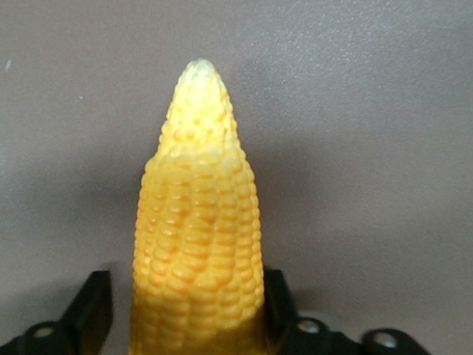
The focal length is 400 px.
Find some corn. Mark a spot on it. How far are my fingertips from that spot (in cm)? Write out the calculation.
Where the fingertips would meet: pixel (187, 285), depth ≈ 16.4 cm
Corn: pixel (198, 291), depth ≈ 12.3 cm
Ahead = object depth - fingertip depth = 12.3 - 16.4 = -4.1 cm
Right of the fingertips ≈ 0.6 cm
Down from the fingertips ≈ -1.3 cm
Distance = √(ahead² + right² + down²) = √((-4.1)² + 0.6² + (-1.3)²) = 4.3 cm
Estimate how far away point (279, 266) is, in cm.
15.5
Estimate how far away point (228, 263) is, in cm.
12.5
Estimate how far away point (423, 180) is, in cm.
14.8
